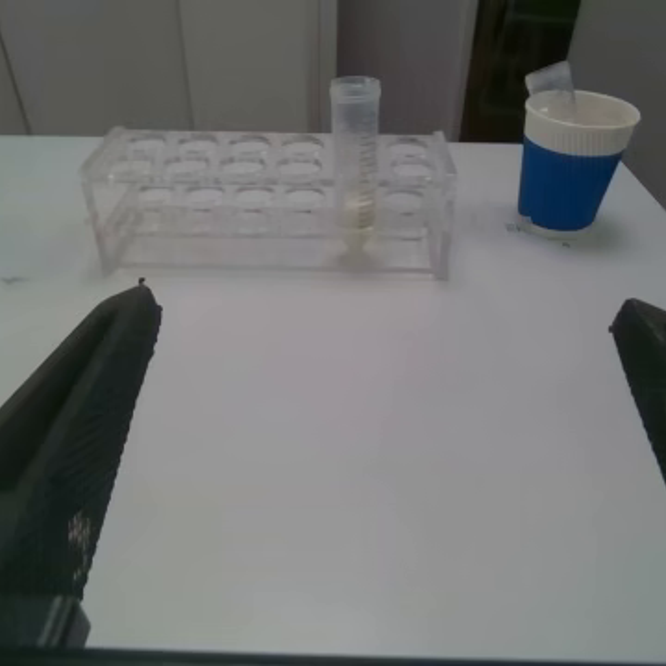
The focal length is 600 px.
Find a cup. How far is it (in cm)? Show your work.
Location: (576, 130)
Opposite edges: (573, 235), (584, 92)
Size in the image = √((584 − 573)² + (235 − 92)²) = 143 px
True size ≈ 10.4 cm
Distance = focal length × true size / size in the image = 600 × 10.4 / 143 = 43.6 cm
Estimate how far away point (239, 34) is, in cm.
112.4
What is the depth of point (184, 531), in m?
0.262
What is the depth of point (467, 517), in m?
0.270
